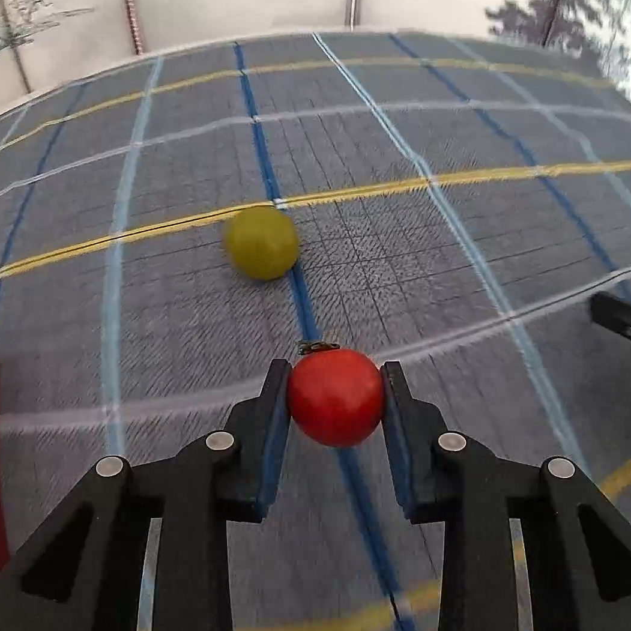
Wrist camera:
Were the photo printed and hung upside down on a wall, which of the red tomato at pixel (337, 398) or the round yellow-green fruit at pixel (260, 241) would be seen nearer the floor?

the round yellow-green fruit

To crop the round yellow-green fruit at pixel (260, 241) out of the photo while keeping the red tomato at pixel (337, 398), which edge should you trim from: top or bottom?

top

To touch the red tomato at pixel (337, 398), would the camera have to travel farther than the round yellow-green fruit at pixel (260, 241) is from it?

no

